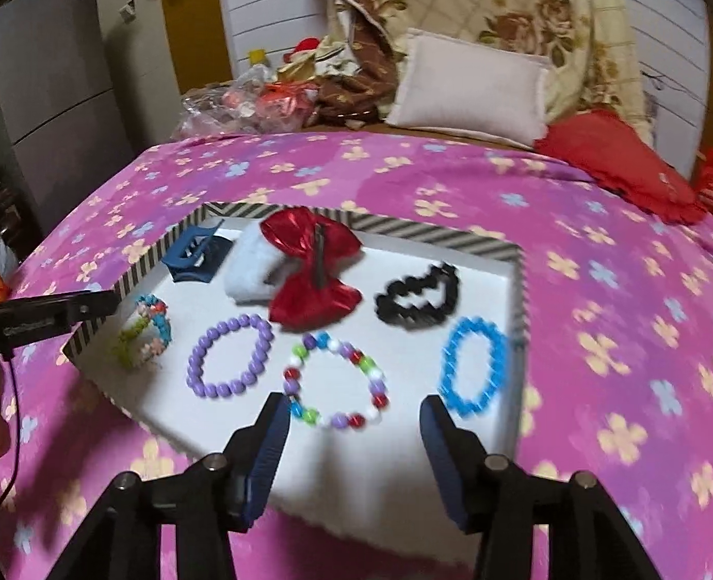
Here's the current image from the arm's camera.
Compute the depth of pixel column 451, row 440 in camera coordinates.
approximately 0.084 m
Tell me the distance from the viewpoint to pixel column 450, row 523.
approximately 0.124 m
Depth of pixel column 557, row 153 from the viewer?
approximately 0.519 m
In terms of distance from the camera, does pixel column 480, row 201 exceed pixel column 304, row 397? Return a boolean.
true
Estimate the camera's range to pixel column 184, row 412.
approximately 0.180 m
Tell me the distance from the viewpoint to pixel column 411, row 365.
approximately 0.198 m
